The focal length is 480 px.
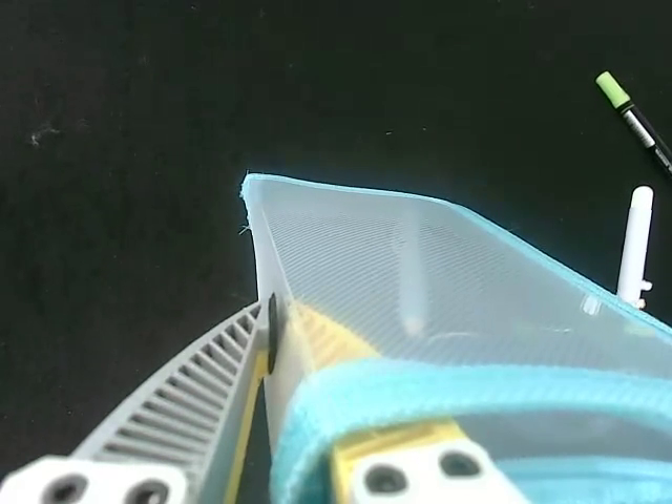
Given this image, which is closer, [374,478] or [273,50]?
[374,478]

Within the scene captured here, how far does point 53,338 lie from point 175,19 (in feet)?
0.823

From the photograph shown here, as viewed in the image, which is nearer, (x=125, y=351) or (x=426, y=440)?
(x=426, y=440)

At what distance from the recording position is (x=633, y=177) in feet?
1.101

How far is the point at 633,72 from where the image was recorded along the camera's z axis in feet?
1.183

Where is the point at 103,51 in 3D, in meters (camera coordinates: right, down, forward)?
(-0.167, -0.146, 0.362)

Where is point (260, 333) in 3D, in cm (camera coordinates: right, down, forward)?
(-1.6, 2.3, 12.4)

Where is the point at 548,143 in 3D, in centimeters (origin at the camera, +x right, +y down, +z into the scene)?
(16.1, -7.3, 34.3)

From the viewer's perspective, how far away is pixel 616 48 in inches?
14.45

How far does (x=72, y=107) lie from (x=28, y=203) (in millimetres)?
77

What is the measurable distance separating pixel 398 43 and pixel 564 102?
0.131m

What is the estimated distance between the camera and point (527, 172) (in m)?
0.336

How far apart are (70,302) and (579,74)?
39.5 cm

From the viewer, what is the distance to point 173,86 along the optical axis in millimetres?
355

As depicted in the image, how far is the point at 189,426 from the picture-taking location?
89 millimetres

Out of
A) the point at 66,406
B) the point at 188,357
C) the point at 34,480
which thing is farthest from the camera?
the point at 66,406

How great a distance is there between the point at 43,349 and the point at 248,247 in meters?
0.141

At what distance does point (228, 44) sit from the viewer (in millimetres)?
367

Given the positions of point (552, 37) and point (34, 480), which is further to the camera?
point (552, 37)

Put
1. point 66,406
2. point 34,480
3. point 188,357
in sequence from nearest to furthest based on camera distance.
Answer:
point 34,480, point 188,357, point 66,406

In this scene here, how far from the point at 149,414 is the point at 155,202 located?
0.261 metres

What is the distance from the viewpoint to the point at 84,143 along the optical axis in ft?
1.117

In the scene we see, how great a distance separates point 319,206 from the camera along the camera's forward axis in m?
0.282
